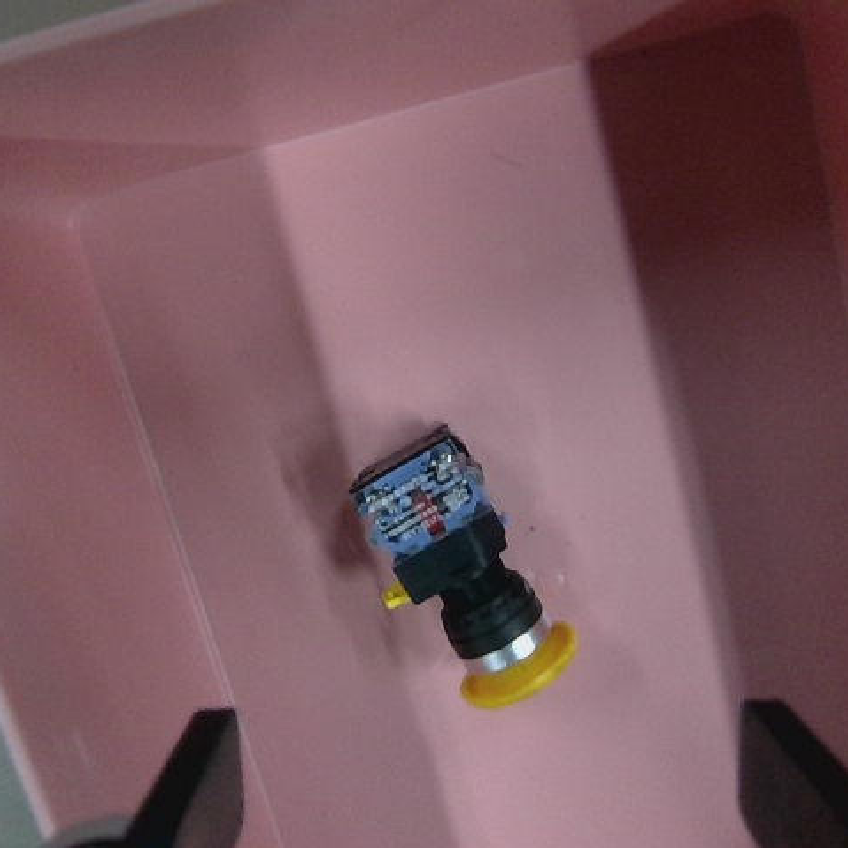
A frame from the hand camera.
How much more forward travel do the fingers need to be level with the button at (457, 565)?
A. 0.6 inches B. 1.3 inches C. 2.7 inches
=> C
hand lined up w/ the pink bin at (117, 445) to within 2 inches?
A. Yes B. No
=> B
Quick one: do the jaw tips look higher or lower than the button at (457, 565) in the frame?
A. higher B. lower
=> B
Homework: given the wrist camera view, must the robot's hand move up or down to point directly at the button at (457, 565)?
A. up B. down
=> A
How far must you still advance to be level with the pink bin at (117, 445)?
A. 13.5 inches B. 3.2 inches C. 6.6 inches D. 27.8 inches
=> B
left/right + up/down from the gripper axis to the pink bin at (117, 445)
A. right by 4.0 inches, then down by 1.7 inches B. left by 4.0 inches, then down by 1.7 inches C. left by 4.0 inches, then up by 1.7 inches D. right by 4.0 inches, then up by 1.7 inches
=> C
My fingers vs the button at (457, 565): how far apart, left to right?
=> Left by 0.1 inches.
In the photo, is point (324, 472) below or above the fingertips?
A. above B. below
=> A
